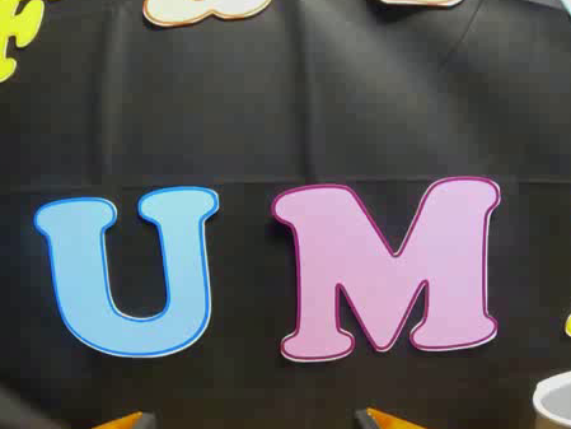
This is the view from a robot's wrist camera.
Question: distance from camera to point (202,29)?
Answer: About 0.622 m.

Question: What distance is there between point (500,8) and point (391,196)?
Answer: About 0.503 m.

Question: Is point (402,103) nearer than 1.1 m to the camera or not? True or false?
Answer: True.

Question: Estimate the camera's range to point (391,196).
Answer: About 0.619 m.

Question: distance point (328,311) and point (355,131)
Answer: About 0.318 m.

